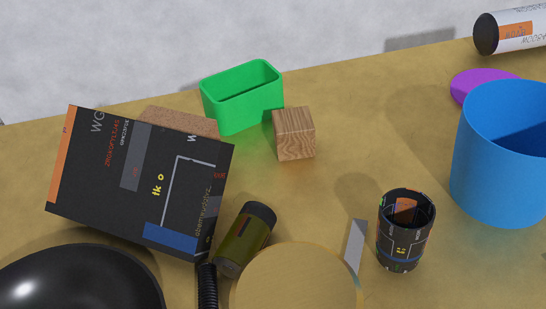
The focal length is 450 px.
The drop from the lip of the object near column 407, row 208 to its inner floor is 5.7 centimeters.
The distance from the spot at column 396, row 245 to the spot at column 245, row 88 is 28.4 centimeters.
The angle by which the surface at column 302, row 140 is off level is 90°.
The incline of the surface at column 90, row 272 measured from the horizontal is 45°.
